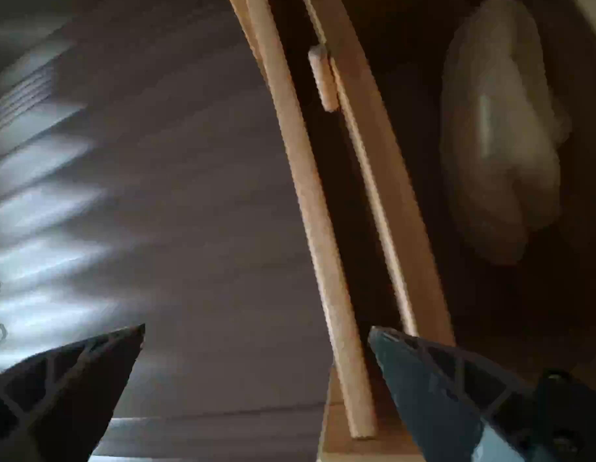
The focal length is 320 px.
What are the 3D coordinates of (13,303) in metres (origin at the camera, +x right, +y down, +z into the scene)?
(-1.303, 0.327, 1.203)

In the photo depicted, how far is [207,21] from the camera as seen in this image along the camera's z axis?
1148 mm

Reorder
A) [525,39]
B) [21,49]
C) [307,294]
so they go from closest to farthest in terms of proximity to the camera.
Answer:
[525,39] < [307,294] < [21,49]

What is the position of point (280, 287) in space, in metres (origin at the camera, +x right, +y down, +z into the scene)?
(-0.054, 0.185, 1.040)

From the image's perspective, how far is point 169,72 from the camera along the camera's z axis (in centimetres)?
116.5

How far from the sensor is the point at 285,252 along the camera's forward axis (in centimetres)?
105.3

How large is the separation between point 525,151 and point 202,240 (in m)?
1.04

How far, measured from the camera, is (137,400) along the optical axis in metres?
1.07

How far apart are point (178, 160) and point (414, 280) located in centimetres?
115.3

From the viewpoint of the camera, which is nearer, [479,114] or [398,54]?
[479,114]

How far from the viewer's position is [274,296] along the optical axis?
1.04 meters

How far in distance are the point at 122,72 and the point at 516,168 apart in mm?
1470

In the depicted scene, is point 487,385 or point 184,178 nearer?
point 487,385

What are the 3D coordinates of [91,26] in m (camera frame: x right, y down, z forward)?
(-0.964, -0.991, 1.293)

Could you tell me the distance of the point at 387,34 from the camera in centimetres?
39.0

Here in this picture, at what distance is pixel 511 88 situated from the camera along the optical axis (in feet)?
0.61

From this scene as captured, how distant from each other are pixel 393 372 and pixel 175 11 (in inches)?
60.46

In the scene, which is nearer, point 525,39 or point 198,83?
point 525,39

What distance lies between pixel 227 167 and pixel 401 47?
79.0 centimetres

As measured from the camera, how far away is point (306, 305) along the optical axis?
1013 mm

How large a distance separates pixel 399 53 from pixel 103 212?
122.6 cm

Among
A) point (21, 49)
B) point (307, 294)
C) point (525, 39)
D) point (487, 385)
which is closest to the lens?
point (487, 385)

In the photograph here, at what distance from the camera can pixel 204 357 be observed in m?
1.05
